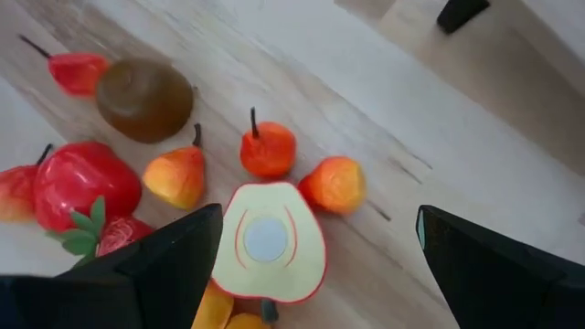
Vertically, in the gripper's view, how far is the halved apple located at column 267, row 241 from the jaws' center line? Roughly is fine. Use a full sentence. In the wrist camera image, the vertical offset of the halved apple located at column 267, row 241 from the gripper's pointing line is 3 centimeters down.
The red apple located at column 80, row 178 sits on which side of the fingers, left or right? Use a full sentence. Relative to my fingers, the red apple located at column 80, row 178 is on my left.
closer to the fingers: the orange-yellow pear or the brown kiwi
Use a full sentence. Of the two candidates, the orange-yellow pear and the brown kiwi, the one nearest the TCP is the orange-yellow pear.
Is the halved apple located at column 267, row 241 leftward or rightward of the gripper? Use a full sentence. From the hand's current position, the halved apple located at column 267, row 241 is to the left.
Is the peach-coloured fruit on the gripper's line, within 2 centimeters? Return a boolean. true
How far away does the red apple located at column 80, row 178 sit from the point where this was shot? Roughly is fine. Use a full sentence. The z-distance from the camera to the red apple located at column 80, row 178 is 16 centimeters.
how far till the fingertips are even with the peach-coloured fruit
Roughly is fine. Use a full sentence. The gripper's remaining advance to be level with the peach-coloured fruit is 3 centimeters.
